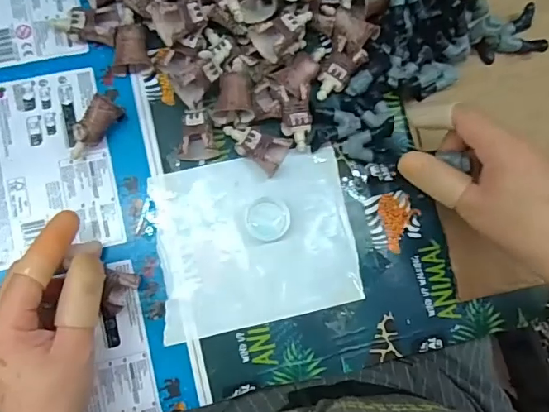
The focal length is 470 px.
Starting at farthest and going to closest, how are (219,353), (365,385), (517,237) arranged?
1. (365,385)
2. (219,353)
3. (517,237)

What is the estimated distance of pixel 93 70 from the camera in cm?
35.6

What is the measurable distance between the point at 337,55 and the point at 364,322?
7.88 inches

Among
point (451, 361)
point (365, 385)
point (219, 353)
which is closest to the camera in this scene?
point (219, 353)

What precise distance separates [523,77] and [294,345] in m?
0.285

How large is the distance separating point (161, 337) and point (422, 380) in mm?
231

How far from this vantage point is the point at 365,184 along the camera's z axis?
1.207ft

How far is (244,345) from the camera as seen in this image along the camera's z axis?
0.340m

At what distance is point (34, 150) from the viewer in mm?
342

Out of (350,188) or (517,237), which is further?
(350,188)

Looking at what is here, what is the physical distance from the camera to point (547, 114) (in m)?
0.383

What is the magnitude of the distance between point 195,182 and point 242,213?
0.042 meters

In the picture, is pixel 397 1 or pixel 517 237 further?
pixel 397 1

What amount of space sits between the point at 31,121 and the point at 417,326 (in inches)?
12.65

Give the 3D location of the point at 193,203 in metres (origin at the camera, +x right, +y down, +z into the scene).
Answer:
(-0.060, -0.002, 0.349)

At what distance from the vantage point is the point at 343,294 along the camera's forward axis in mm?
349

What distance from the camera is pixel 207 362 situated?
0.333 metres

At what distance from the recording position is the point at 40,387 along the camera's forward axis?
0.258 meters

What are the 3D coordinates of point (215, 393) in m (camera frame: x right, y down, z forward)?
(-0.042, 0.132, 0.331)

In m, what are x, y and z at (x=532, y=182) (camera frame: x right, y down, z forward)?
(0.151, -0.014, 0.282)

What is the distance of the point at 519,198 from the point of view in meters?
0.285

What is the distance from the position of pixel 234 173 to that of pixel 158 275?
0.302 ft
